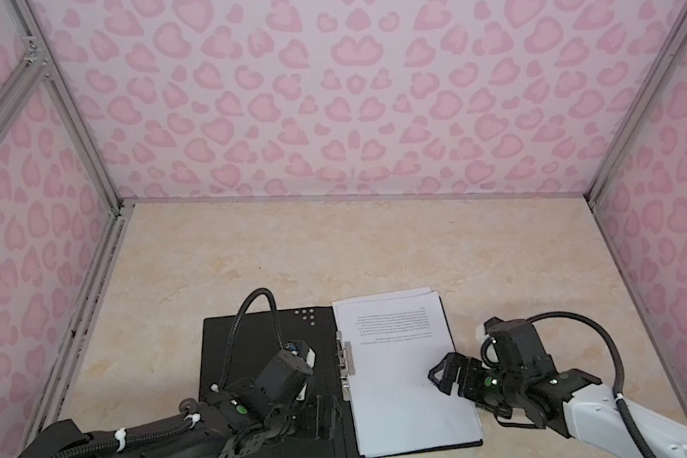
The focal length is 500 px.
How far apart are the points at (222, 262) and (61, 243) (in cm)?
33.7
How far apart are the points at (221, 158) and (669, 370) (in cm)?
104.4
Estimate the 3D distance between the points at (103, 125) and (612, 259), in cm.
118.8
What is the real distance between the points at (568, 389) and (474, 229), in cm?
60.2
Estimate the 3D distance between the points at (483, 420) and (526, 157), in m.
0.623
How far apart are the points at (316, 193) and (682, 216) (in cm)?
78.0
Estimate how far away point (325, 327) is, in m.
1.009
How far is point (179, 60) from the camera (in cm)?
99.1
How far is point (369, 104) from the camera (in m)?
1.073
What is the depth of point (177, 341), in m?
0.996
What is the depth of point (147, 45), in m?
0.967
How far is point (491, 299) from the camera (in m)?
1.052
